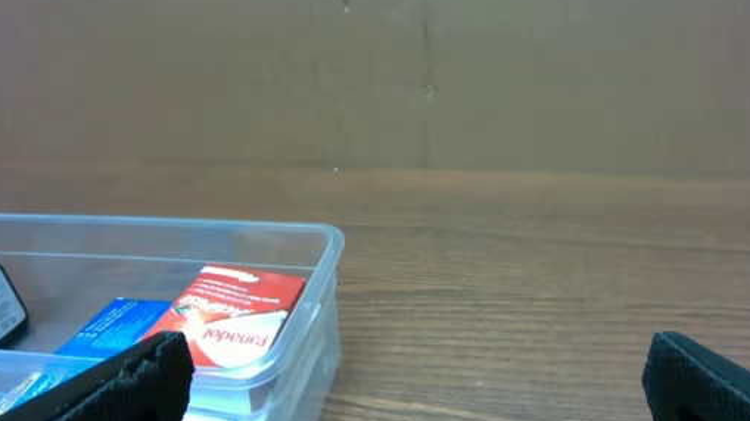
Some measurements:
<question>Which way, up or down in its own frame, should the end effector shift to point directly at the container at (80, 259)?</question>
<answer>down</answer>
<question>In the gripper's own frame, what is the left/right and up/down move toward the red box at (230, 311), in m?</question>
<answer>0.110 to the left and 0.118 down</answer>
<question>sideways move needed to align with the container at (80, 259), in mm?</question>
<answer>264 to the left</answer>
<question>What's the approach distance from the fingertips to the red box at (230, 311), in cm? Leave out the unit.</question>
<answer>15.6</answer>
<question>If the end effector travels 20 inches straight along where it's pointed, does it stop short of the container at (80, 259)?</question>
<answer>no</answer>
